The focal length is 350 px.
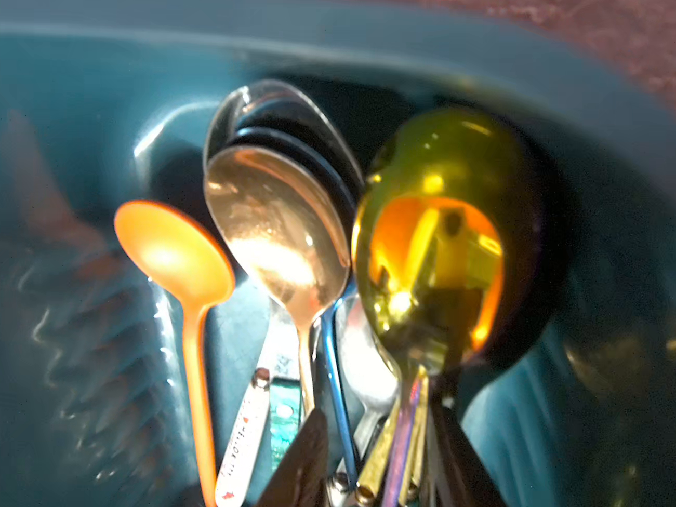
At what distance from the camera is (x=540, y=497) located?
92mm

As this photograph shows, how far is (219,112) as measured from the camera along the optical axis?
85 millimetres

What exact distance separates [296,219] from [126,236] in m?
0.064

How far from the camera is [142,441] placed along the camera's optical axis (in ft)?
0.540

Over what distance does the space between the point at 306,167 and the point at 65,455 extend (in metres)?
0.129

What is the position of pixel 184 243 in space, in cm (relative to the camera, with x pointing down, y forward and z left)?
(-0.4, 11.5, 4.7)

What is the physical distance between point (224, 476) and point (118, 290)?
92 mm

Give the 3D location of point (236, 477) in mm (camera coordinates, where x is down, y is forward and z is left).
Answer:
(92, 167, 44)

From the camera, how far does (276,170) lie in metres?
0.083

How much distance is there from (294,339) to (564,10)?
0.121 metres

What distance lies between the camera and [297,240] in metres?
0.091

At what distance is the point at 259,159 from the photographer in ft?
0.271

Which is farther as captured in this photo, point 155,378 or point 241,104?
point 155,378

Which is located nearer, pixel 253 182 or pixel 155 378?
pixel 253 182

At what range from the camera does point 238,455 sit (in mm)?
161

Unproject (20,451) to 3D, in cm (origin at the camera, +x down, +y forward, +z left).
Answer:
(5.5, 12.0, 9.4)

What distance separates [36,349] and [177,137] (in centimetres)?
7.3

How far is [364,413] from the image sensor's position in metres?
0.126

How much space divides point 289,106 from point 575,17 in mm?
72

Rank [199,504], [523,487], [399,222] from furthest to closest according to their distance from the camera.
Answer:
[199,504]
[523,487]
[399,222]

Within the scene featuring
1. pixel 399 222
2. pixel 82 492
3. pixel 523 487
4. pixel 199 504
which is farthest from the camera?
pixel 199 504

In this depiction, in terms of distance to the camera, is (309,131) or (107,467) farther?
(107,467)

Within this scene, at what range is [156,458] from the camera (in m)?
0.174
